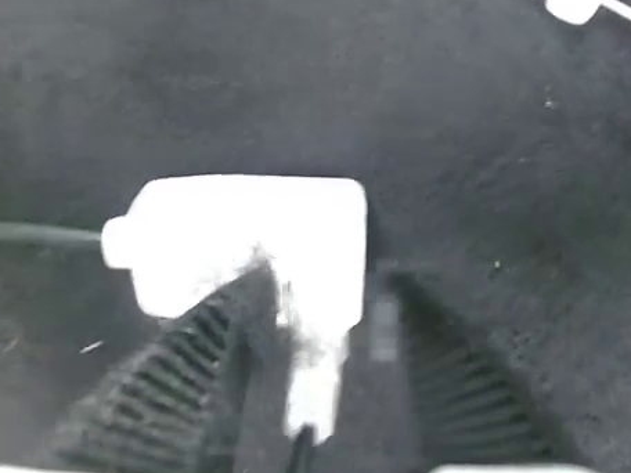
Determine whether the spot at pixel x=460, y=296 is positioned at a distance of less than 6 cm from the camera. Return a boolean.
False
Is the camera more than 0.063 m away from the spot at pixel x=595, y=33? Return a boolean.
True
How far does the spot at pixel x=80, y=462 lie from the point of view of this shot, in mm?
81 mm.
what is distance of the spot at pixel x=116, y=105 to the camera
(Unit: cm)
13.4 cm.
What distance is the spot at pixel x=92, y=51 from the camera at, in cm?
12.9 cm.
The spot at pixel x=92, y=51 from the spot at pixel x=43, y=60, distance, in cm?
1.1 cm.
